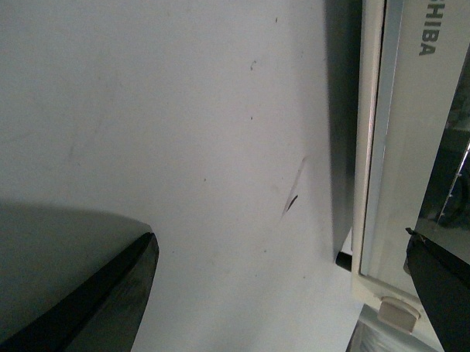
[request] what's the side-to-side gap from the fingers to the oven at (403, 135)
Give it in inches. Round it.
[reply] Right 3 in
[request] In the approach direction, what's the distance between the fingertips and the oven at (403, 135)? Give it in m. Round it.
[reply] ~0.08 m
